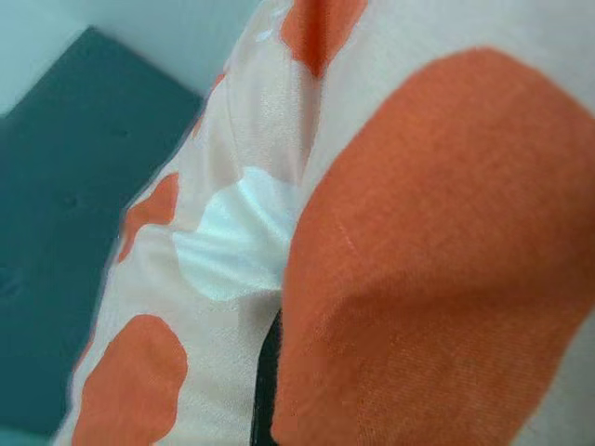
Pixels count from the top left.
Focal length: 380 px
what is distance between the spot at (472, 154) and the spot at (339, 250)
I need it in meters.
0.024 metres

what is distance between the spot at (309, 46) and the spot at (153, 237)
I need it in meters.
0.081 metres

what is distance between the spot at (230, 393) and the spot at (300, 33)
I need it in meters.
0.087 metres

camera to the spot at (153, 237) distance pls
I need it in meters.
0.130 metres

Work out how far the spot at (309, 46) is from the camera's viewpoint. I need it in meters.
0.088 metres

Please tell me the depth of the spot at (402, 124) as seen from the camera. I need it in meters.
0.061 metres

